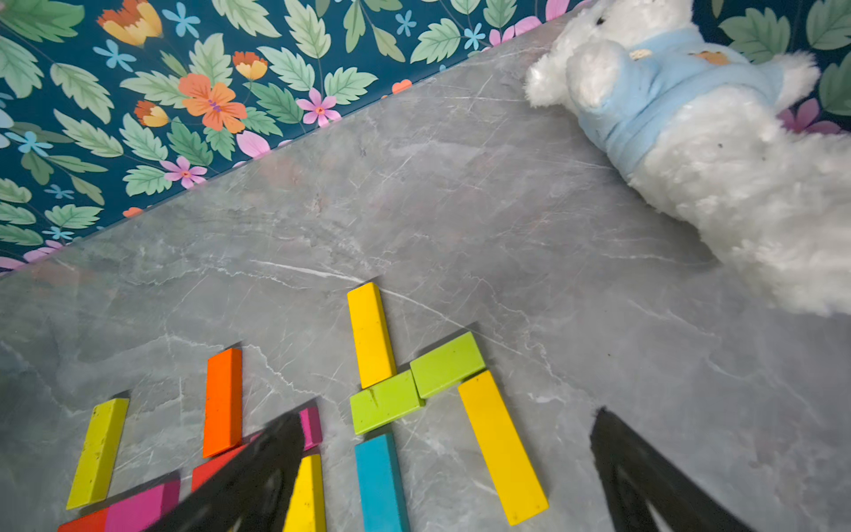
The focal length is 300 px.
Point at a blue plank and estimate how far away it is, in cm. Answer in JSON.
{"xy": [380, 483], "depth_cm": 23.1}
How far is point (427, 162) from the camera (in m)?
0.372
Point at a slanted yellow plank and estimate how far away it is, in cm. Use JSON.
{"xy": [501, 445], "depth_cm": 22.0}
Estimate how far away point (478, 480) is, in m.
0.228
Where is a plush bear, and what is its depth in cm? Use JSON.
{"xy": [691, 137], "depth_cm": 19.5}
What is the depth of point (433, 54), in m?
0.408
